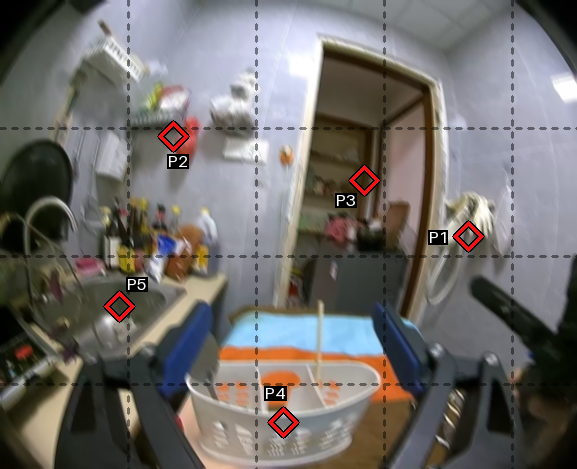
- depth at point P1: 807 mm
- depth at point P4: 139 mm
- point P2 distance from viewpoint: 767 mm
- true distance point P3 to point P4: 2243 mm
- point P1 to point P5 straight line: 1469 mm
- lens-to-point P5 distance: 553 mm
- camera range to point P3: 2098 mm
